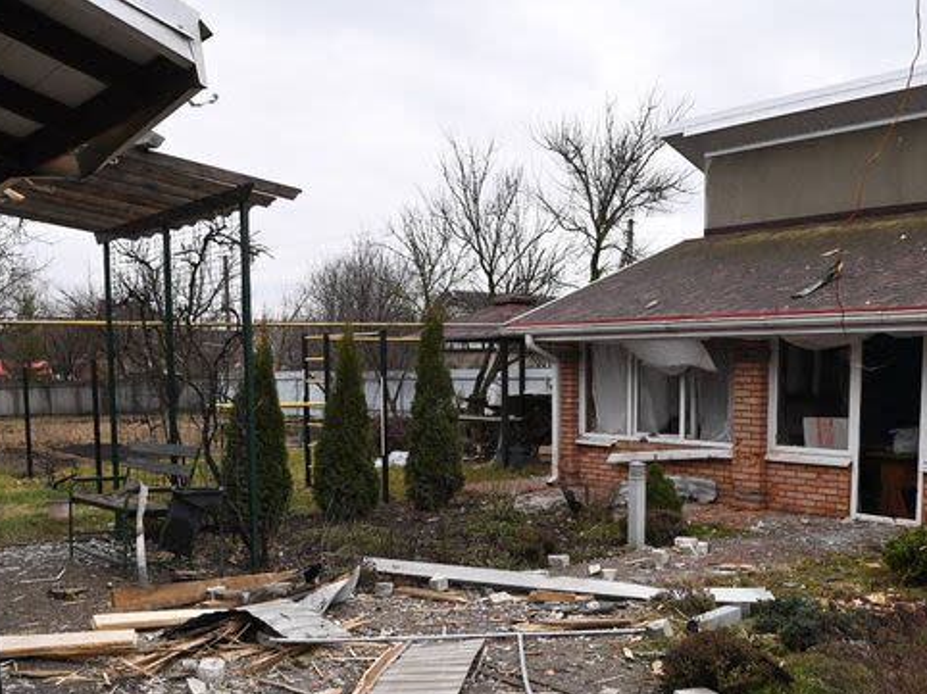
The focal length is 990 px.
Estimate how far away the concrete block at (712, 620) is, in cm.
688.1
